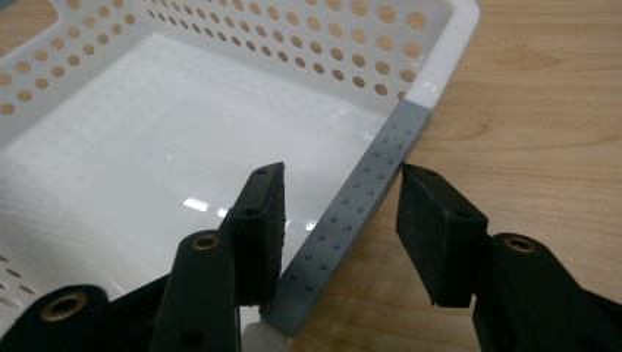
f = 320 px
**Which object, point column 502, row 35 or point column 49, row 324, has more distance to the camera?**
point column 502, row 35

**For the log: distance between point column 314, row 257 and point column 502, row 35 (millimeters)?**
about 239 millimeters

**Point column 153, row 31 is how far from the camera (millimeters)?**
about 287 millimeters

**How far is point column 565, row 192 located from point column 49, row 324 (millimeters)?**
about 208 millimeters

**Who's farther from the camera here, point column 564, row 77 or point column 314, row 257?**
point column 564, row 77

**Could you estimate how far point column 565, row 192 is from the camera (millimeters)?**
about 164 millimeters

**From the camera, how far is point column 600, row 236 (millimeters)?**
about 150 millimeters

